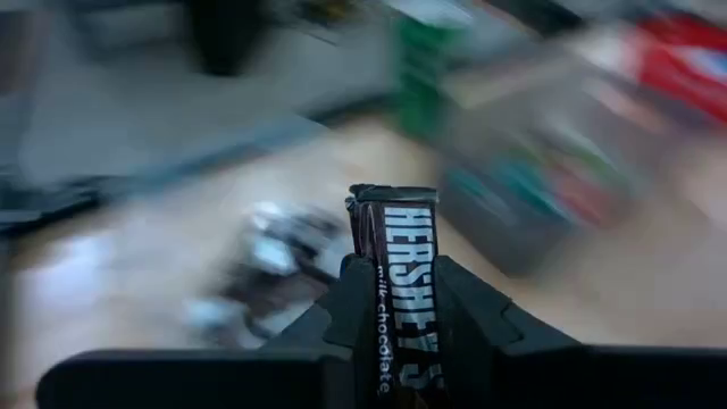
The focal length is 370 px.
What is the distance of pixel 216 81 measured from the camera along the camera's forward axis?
1.91m

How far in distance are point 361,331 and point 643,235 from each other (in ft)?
1.07

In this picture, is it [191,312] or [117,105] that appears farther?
[117,105]

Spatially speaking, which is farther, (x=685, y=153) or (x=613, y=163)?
(x=685, y=153)

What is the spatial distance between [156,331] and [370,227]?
0.22 meters

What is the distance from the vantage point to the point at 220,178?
1.137 ft

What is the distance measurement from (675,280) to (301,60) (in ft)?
6.68

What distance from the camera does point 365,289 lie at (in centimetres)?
8.1

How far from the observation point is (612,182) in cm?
32.3

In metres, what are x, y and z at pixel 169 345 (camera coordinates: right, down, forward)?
(-0.130, 0.091, 0.242)

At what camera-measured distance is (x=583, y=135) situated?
1.159 feet

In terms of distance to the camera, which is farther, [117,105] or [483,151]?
[117,105]

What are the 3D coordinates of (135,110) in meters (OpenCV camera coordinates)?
(-1.102, -0.464, 1.740)

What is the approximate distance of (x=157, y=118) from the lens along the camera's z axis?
169.6 cm

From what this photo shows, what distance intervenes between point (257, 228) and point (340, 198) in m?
0.08

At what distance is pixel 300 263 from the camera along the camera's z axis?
9.71 inches

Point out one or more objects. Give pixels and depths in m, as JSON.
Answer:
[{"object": "dark brown mini chocolate bar", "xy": [406, 232], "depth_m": 0.098}]

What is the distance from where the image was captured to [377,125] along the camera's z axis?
1.308 feet
